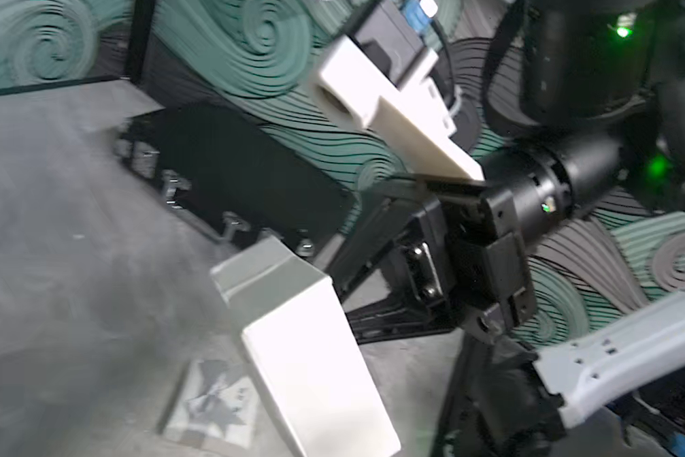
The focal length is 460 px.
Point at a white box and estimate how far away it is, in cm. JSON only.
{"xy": [320, 397], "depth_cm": 15.6}
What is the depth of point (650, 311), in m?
0.425
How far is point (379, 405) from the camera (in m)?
0.167
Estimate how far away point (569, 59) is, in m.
0.218
